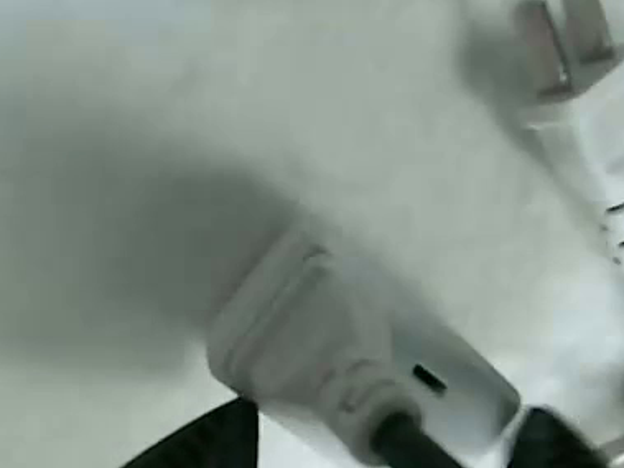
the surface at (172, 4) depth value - 4.4 inches
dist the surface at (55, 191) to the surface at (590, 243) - 3.5 inches
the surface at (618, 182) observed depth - 4.7 inches
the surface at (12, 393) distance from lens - 4.8 inches
